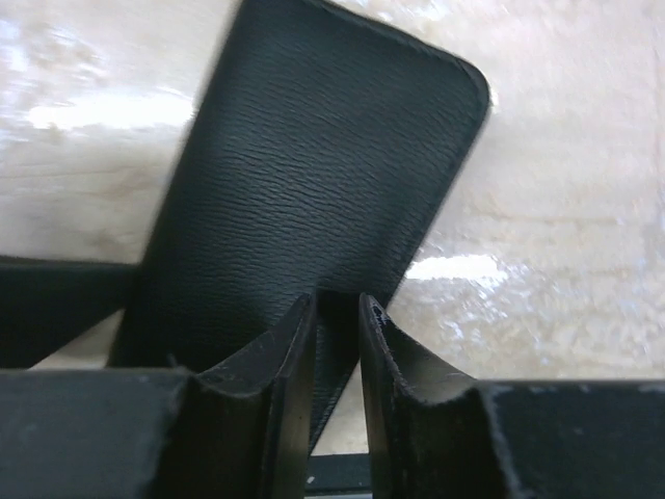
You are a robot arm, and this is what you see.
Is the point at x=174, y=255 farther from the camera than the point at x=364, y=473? no
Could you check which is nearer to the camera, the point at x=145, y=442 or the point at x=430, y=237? the point at x=145, y=442
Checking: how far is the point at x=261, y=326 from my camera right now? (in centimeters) about 17.0 cm
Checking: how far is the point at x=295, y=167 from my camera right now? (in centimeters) about 15.9 cm
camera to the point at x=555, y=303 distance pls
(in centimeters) about 19.9 cm
